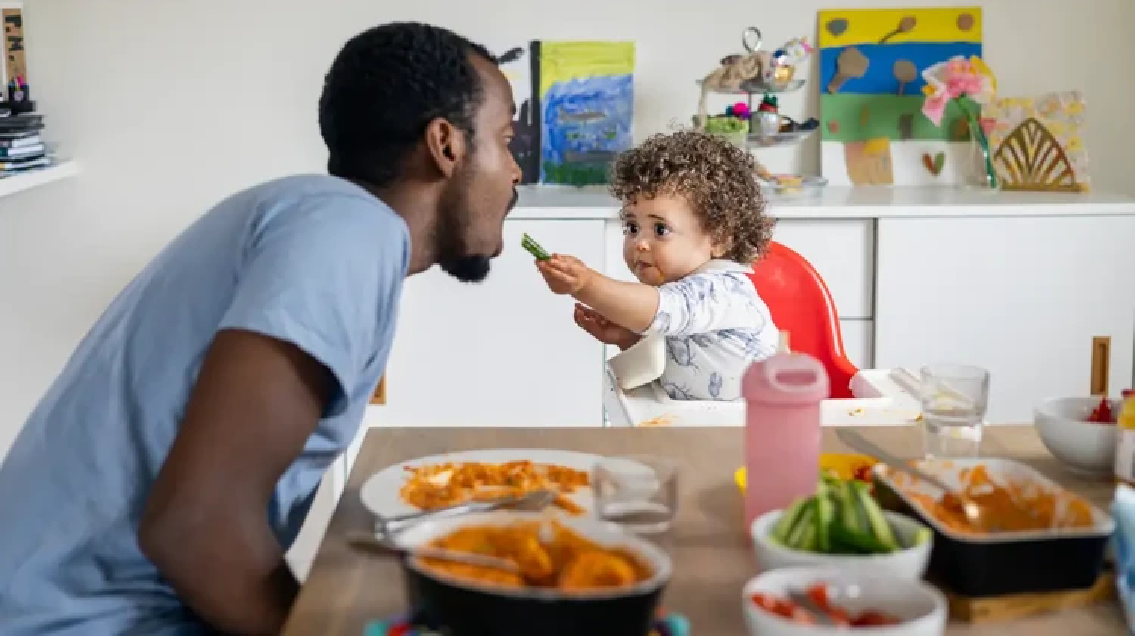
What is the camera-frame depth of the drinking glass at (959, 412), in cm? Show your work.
Opposite edges: (954, 364), (954, 458)
True size across the view ≈ 9.7 cm
Apparent size = 458 − 364 = 94 px
Focal length ≈ 1410 px
Depth = focal length × true size / apparent size = 1410 × 9.7 / 94 = 145.5 cm
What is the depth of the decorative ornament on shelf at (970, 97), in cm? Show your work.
Opposite edges: (985, 63), (988, 185)
True size across the view ≈ 30.4 cm
Apparent size = √((988 − 985)² + (185 − 63)²) = 122 px
Depth = focal length × true size / apparent size = 1410 × 30.4 / 122 = 351.3 cm
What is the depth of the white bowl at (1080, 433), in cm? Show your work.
Opposite edges: (1034, 426), (1117, 426)
True size across the view ≈ 8.6 cm
Apparent size = 1117 − 1034 = 83 px
Depth = focal length × true size / apparent size = 1410 × 8.6 / 83 = 146.1 cm
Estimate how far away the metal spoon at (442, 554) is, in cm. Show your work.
Opposite edges: (346, 537), (520, 571)
True size across the view ≈ 13.3 cm
Apparent size = √((520 − 346)² + (571 − 537)²) = 177 px
Depth = focal length × true size / apparent size = 1410 × 13.3 / 177 = 105.9 cm
